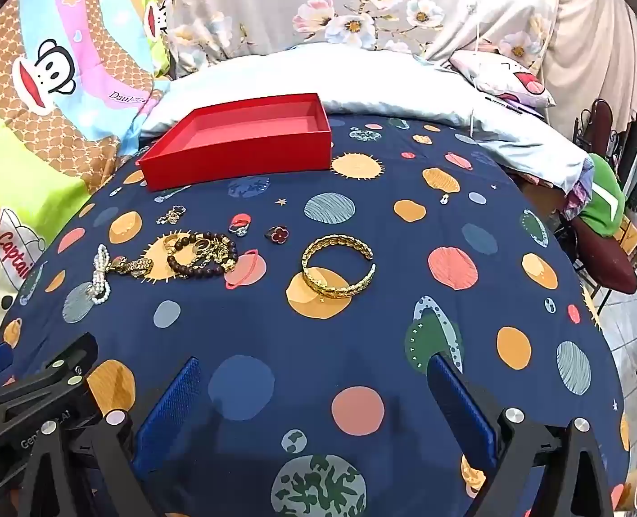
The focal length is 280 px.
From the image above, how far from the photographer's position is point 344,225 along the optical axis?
25.3 centimetres

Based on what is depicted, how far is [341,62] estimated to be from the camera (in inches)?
34.57

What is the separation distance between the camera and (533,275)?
209 millimetres

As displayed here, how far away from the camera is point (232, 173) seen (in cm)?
31.2

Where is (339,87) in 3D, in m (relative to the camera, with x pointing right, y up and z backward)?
(0.048, 0.390, -0.545)

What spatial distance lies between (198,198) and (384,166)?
0.749ft

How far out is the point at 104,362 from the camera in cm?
15.5

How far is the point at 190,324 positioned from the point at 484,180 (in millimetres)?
390

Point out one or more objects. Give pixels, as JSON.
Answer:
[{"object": "gold bangle", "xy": [339, 266]}]

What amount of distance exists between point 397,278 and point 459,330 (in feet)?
0.205

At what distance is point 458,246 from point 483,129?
1.421 ft

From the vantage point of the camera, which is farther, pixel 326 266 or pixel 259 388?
pixel 326 266

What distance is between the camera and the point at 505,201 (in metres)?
0.295

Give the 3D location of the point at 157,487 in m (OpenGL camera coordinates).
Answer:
(-0.095, -0.131, -0.100)

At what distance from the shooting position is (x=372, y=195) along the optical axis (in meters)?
0.287

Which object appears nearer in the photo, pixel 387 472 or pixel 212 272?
pixel 387 472

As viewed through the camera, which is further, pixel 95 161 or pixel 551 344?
pixel 95 161

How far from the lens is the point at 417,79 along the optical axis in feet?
2.435
